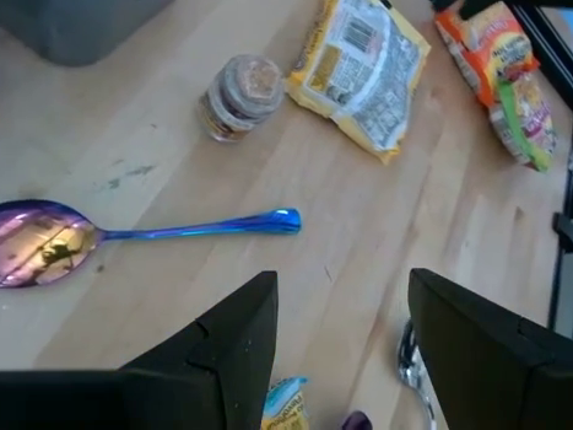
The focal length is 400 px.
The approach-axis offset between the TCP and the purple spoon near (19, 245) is 0.08m.
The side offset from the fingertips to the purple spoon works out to 0.15m left.
